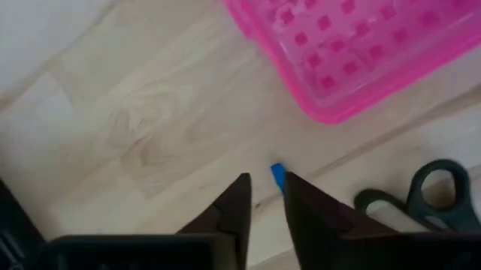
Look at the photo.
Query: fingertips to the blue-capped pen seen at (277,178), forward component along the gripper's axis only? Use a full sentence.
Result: In the pointing direction, the distance still to close between the jaws and the blue-capped pen seen at (277,178) is 0.07 m.
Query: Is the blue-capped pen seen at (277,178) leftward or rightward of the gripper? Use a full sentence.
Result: With respect to the fingers, the blue-capped pen seen at (277,178) is located on the right.
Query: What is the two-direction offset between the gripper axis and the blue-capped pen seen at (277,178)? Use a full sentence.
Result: To center the blue-capped pen seen at (277,178) on the tool axis, the gripper moves 0.02 m to the right and 0.04 m down.
